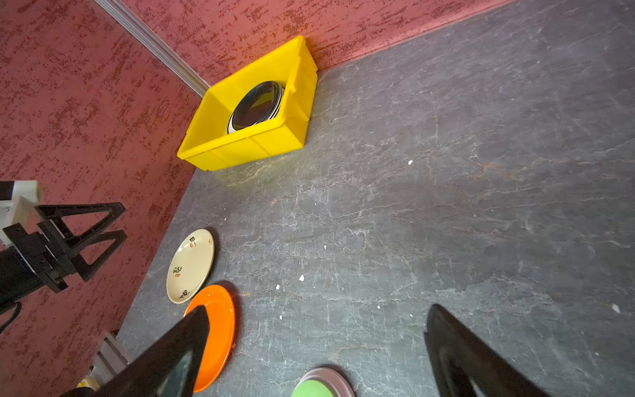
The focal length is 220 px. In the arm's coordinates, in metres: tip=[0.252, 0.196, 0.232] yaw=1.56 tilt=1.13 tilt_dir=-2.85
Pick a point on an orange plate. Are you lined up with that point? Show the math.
Orange plate: pixel (215, 298)
Where the gripper would land if lowered vertically: (415, 337)
Offset right in the picture ≈ -0.334 m
Offset up in the picture ≈ 0.064 m
Picture right, in the arm's axes = (cos(yaw), sin(yaw)) = (cos(1.56), sin(1.56)) = (0.011, 1.000)
Picture up, in the arm's axes = (-sin(yaw), cos(yaw)) = (-1.000, 0.011)
Move = offset right · picture right + offset up · picture up = -0.334 · (0.011, 1.000) + 0.064 · (-1.000, 0.011) = (-0.068, -0.333) m
New position = tip + move = (0.252, 0.196) + (-0.068, -0.333) = (0.184, -0.137) m
Length of the move = √((-0.068)² + (-0.333)²) = 0.340 m
Lined up (within 0.02 m)? 0.340 ≥ 0.02, so no
